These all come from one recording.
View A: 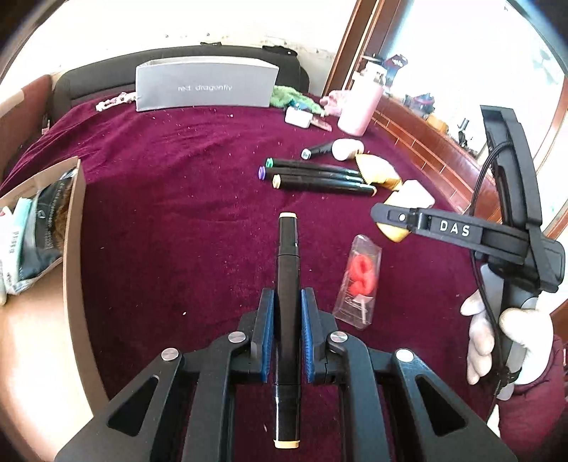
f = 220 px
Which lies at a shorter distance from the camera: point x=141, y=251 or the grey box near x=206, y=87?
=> point x=141, y=251
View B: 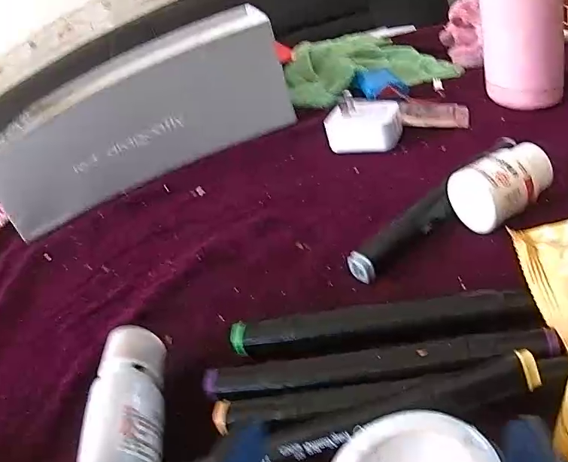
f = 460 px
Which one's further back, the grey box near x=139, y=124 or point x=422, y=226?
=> grey box near x=139, y=124
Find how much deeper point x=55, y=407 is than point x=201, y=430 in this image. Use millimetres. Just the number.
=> 40
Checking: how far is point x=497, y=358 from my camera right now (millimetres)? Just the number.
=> 149
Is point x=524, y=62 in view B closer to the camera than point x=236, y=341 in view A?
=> No
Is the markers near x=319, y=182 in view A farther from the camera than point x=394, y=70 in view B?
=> No
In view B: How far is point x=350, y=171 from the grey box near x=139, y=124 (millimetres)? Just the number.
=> 186
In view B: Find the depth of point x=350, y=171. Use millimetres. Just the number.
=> 317
